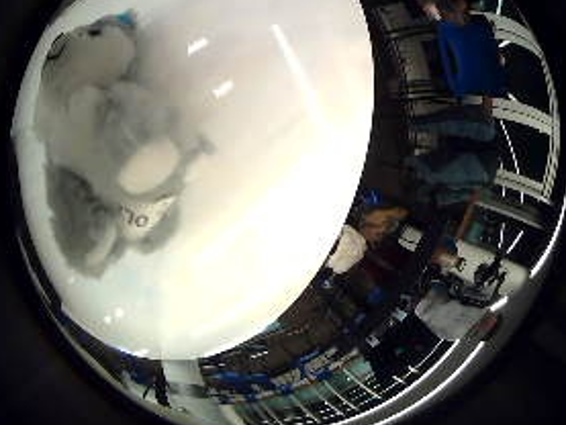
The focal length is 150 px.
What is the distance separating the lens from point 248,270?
0.519 ft

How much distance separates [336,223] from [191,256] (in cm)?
15.7

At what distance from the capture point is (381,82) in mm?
946

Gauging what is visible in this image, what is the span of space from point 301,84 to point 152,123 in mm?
117

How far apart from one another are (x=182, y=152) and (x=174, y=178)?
1.9 cm

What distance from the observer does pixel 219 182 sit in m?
0.11

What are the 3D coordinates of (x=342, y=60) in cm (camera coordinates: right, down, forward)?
(5.9, -14.3, 9.2)

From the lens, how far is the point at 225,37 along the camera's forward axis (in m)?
0.06

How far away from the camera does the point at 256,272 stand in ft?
0.54

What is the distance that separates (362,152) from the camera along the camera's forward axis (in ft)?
0.50

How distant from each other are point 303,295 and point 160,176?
1825 mm

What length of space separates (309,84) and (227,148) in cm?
8.6

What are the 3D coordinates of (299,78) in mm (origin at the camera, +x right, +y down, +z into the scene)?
(13, -105, 90)

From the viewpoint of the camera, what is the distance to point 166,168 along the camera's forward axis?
8.4 centimetres

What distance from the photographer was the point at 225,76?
7.1 cm

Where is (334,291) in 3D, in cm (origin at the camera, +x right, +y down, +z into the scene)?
(56.1, 93.0, 167.4)

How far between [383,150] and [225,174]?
168.7 cm

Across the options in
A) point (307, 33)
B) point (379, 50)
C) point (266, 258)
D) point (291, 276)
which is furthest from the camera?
point (379, 50)

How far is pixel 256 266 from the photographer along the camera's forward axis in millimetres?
160

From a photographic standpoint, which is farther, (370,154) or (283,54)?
(370,154)

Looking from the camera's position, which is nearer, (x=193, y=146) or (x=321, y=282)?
(x=193, y=146)

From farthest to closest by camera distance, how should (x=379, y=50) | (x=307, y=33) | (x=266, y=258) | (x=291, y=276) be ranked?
(x=379, y=50) → (x=291, y=276) → (x=266, y=258) → (x=307, y=33)
